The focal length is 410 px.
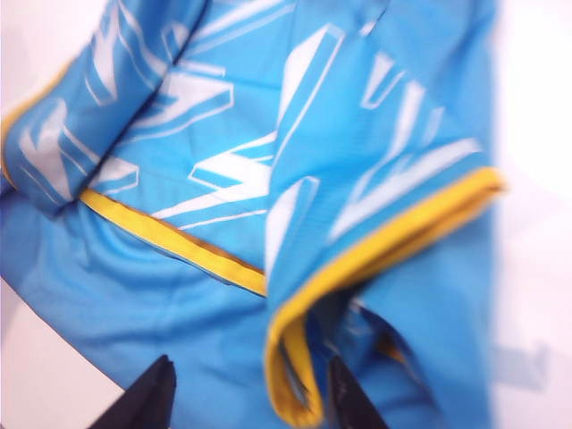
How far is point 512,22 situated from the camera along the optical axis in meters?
0.203

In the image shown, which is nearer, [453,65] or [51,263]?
[453,65]

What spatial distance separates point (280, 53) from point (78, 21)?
0.206 m

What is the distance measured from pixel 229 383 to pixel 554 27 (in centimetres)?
24.9

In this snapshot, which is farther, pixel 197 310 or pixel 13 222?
pixel 13 222

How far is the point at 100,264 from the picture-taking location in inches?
11.37

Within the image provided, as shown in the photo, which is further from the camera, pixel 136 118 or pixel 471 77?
pixel 136 118

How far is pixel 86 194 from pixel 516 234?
11.21 inches

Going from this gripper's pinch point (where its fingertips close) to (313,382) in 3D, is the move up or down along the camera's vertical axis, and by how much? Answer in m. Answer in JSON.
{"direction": "down", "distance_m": 0.039}

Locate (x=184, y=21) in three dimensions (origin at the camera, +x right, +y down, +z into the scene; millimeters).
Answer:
(-75, -136, 288)

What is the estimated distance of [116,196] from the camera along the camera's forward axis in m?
0.294

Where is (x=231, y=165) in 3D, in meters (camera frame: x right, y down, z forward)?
(-0.038, -0.030, 0.258)

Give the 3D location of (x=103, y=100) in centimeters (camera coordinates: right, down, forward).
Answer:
(-13.0, -7.8, 28.2)

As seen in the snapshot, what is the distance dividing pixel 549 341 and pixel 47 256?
329 millimetres

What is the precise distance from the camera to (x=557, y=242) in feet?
0.592

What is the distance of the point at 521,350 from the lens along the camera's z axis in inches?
7.02

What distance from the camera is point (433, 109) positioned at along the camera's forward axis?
0.205m

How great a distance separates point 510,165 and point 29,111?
316 mm

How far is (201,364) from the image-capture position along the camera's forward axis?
9.52 inches

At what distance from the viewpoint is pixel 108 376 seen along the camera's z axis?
269 mm

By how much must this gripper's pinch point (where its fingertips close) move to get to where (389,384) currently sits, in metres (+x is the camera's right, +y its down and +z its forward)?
(0.056, 0.045, 0.100)

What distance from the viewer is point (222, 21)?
0.933ft

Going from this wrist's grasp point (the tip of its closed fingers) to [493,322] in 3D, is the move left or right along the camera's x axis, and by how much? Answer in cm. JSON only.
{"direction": "right", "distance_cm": 10.0}

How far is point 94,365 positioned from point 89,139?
156 mm

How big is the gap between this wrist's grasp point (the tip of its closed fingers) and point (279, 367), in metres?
0.091
